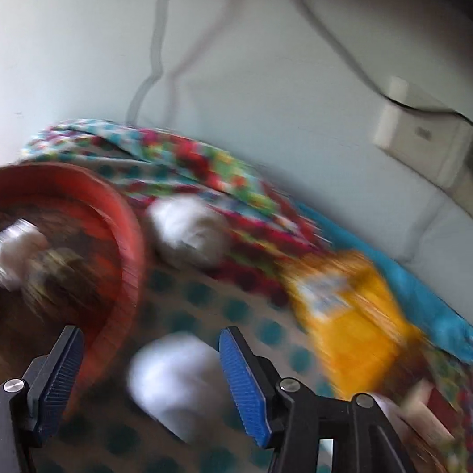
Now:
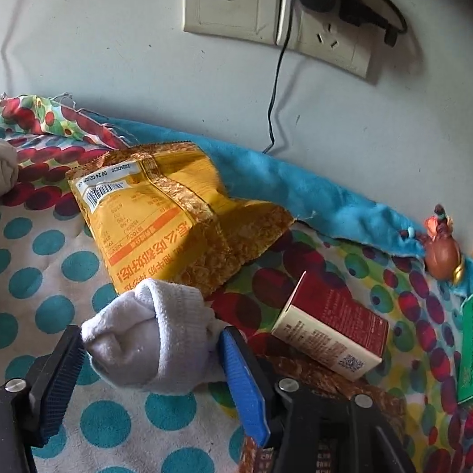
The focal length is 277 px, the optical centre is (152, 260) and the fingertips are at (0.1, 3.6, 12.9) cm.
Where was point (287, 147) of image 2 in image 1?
[412, 260]
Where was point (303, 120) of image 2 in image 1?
[433, 245]
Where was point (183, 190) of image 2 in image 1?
[381, 315]
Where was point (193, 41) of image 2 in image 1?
[385, 160]
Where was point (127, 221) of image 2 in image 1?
[351, 338]
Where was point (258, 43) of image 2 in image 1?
[431, 182]
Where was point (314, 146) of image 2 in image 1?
[433, 265]
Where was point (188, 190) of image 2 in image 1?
[384, 316]
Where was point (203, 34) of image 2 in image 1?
[395, 158]
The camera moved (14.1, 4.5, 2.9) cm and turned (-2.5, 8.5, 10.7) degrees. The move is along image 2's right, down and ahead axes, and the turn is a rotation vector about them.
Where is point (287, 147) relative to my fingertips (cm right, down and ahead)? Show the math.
Match in image 1: (412, 260)
Lens distortion: large, but it mostly cancels out here
Corrected for the turn = (412, 260) rotated by (2.5, -8.5, -10.7) degrees = (340, 209)
Disparity in y = 209 - 147 = 62 px
Pixels from centre = 209 - 260 = -51 px
Depth = (focal length × move down - pixels from centre × move ahead) / disparity = (277 × 4.5 - (-51) × 2.9) / 62 = (1246.5 - (-147.9)) / 62 = 1394.4 / 62 = 22.5 cm
Right of the camera ≈ 12.8 cm
Down from the camera ≈ -10.8 cm
From the fingertips = (right, down, depth) - fingertips = (12.8, -10.8, 22.5) - (0.1, 3.6, 12.9) = (12.7, -14.4, 9.6) cm
Is that point where the fingertips would close? no
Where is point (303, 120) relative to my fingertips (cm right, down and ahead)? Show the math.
Match in image 1: (433, 245)
Lens distortion: large, but it mostly cancels out here
Corrected for the turn = (433, 245) rotated by (2.5, -8.5, -10.7) degrees = (354, 193)
Disparity in y = 193 - 120 = 73 px
Pixels from centre = 193 - 260 = -67 px
Depth = (focal length × move down - pixels from centre × move ahead) / disparity = (277 × 4.5 - (-67) × 2.9) / 73 = (1246.5 - (-194.3)) / 73 = 1440.8 / 73 = 19.7 cm
Right of the camera ≈ 13.5 cm
Down from the camera ≈ -12.5 cm
From the fingertips = (right, down, depth) - fingertips = (13.5, -12.5, 19.7) - (0.1, 3.6, 12.9) = (13.4, -16.1, 6.8) cm
Is that point where the fingertips would close? no
